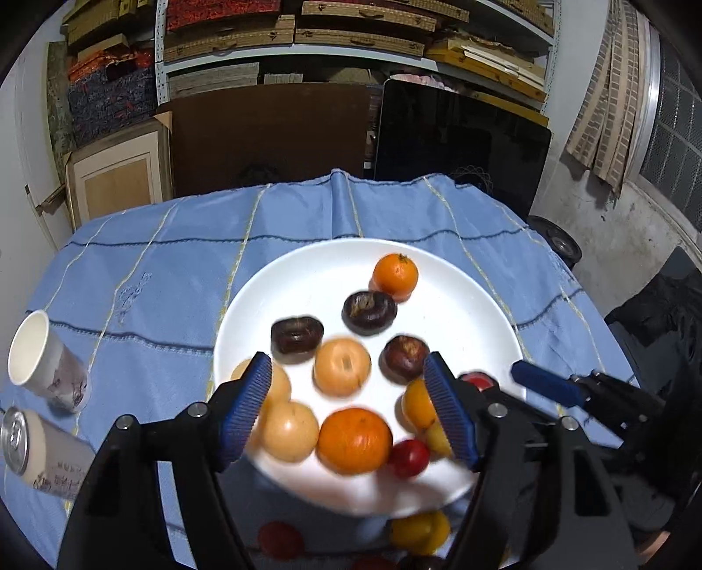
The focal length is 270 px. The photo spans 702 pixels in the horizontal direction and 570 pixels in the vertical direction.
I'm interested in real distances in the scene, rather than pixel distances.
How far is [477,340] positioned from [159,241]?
16.40 inches

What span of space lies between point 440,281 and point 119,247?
452 mm

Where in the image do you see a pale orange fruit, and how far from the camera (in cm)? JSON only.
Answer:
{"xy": [342, 367], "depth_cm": 18.2}

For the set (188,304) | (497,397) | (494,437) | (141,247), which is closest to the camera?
(494,437)

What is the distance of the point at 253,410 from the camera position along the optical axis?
0.09 meters

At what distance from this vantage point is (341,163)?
3.520ft

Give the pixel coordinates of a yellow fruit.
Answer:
(420, 531)

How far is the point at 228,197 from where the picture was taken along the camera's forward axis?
389 mm

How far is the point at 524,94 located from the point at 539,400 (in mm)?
1486

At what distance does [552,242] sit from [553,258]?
0.97 m

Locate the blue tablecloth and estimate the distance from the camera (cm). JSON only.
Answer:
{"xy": [153, 271], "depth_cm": 27.3}

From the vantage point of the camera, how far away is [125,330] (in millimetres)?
209

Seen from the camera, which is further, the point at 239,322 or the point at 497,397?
the point at 239,322

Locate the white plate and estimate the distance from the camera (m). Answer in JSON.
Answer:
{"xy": [460, 307], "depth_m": 0.259}

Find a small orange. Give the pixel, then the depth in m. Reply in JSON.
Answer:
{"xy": [395, 276], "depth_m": 0.248}

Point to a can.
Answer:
(40, 455)

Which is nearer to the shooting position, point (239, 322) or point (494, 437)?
point (494, 437)

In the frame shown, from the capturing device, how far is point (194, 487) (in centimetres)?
4.3

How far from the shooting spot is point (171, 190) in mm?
892

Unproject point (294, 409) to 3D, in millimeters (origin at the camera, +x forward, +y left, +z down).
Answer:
(145, 31, 70)

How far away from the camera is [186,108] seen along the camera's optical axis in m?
0.75

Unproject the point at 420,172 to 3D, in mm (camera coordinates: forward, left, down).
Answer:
(1070, -323, -511)

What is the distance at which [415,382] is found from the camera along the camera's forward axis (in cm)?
17.7
